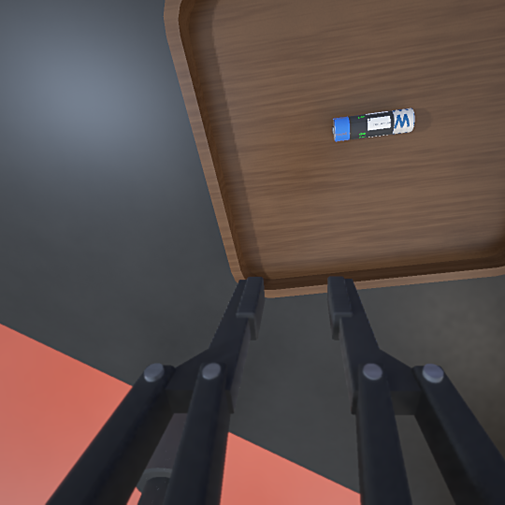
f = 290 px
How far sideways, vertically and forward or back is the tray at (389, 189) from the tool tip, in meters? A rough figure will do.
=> Right by 0.07 meters, up by 0.01 meters, forward by 0.12 meters.
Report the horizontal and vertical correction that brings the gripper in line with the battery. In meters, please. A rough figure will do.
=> Right by 0.05 meters, up by 0.06 meters.
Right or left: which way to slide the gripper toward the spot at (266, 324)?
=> Left.
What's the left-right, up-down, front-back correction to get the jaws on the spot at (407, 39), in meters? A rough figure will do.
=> Right by 0.06 meters, up by 0.10 meters, forward by 0.11 meters.
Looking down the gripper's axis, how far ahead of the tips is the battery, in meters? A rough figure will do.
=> 0.10 meters.
